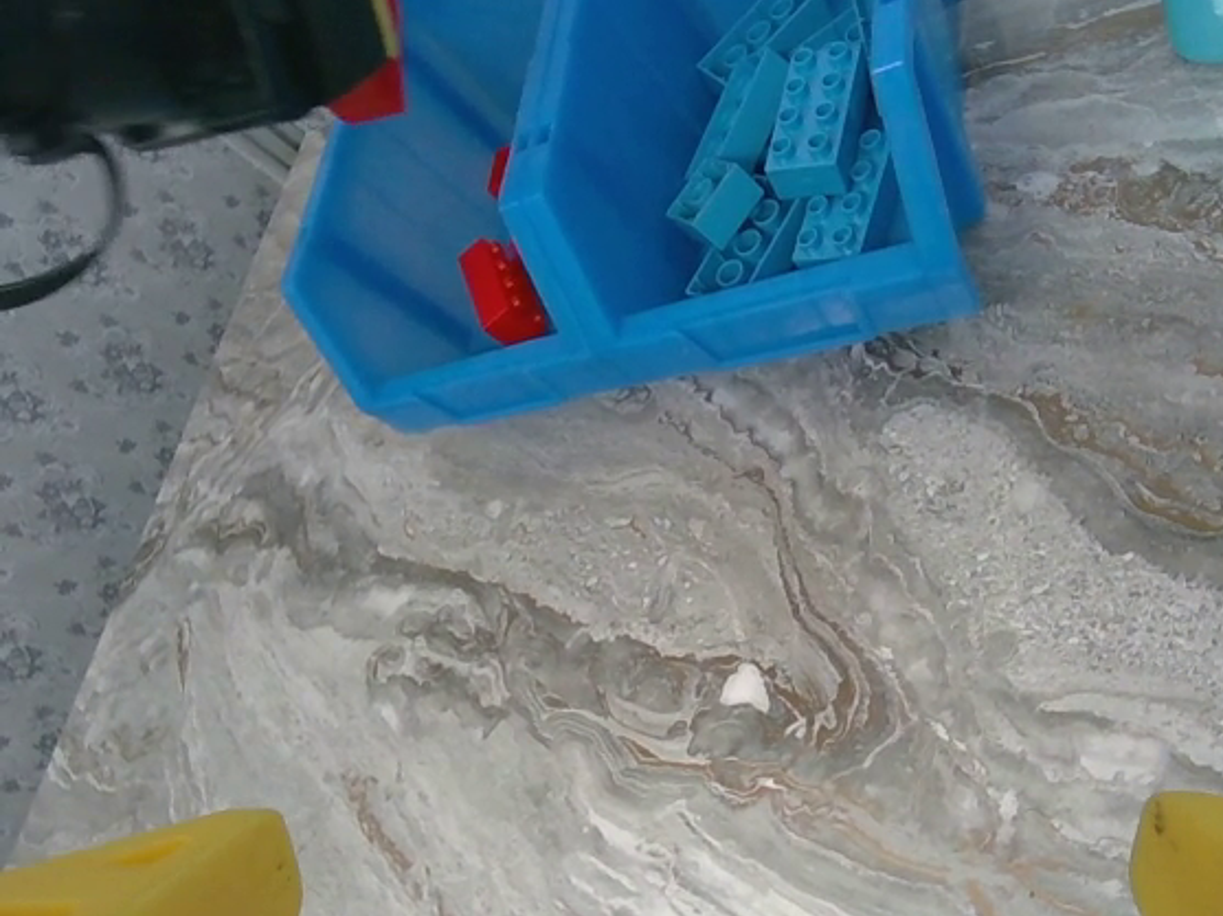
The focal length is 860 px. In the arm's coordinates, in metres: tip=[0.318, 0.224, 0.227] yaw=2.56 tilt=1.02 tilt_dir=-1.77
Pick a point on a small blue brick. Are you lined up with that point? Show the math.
Small blue brick: pixel (822, 110)
Going straight down, the gripper lands at: (1074, 903)
Offset right in the picture ≈ -0.030 m
Offset up in the picture ≈ 0.307 m
Picture right, in the arm's axes = (cos(yaw), sin(yaw)) = (cos(2.56), sin(2.56)) = (-0.836, 0.549)
Picture up, in the arm's axes = (-sin(yaw), cos(yaw)) = (-0.549, -0.836)
Move = offset right × picture right + offset up × picture up = -0.030 × (-0.836, 0.549) + 0.307 × (-0.549, -0.836) = (-0.143, -0.273) m
Target = tip + move = (0.318, 0.224) + (-0.143, -0.273) = (0.175, -0.049) m
Distance to move = √((-0.143)² + (-0.273)²) = 0.308 m
Lined up (within 0.02 m)? 0.308 ≥ 0.02, so no
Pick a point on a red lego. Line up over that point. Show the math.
Red lego: pixel (510, 308)
Going straight down, the gripper lands at: (1074, 903)
Offset right in the picture ≈ -0.214 m
Offset up in the picture ≈ 0.289 m
Picture right, in the arm's axes = (cos(yaw), sin(yaw)) = (cos(2.56), sin(2.56)) = (-0.836, 0.549)
Picture up, in the arm's axes = (-sin(yaw), cos(yaw)) = (-0.549, -0.836)
Move = offset right × picture right + offset up × picture up = -0.214 × (-0.836, 0.549) + 0.289 × (-0.549, -0.836) = (0.020, -0.359) m
Target = tip + move = (0.318, 0.224) + (0.020, -0.359) = (0.338, -0.135) m
Distance to move = √(0.020² + (-0.359)²) = 0.360 m
Already lined up (within 0.02 m)? 0.360 ≥ 0.02, so no
